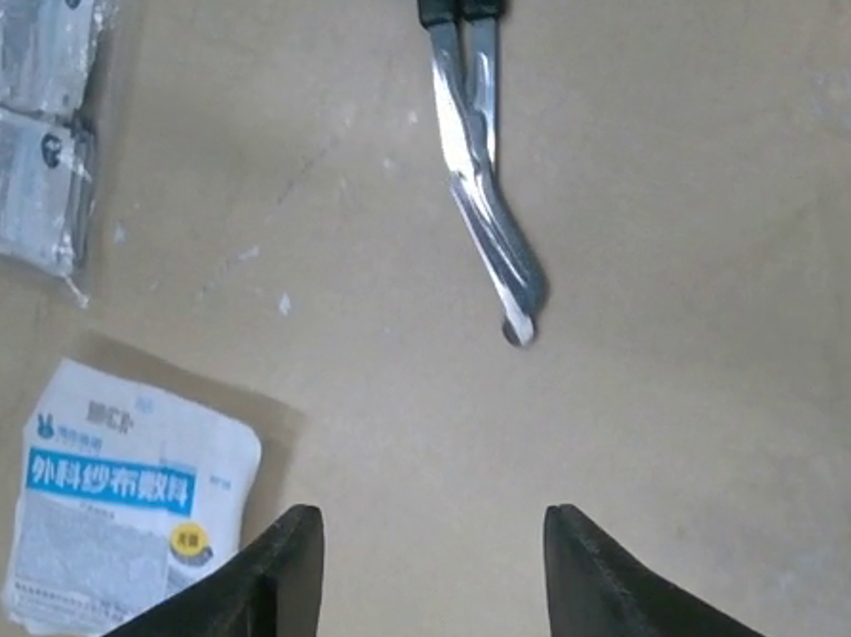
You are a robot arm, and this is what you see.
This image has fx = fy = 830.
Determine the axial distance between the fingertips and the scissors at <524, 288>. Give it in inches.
4.5in
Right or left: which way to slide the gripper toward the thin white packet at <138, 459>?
left
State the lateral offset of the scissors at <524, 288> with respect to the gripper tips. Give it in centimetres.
right by 2.7cm
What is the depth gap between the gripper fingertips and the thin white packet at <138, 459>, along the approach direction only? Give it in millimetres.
98mm
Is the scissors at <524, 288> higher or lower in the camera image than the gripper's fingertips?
higher
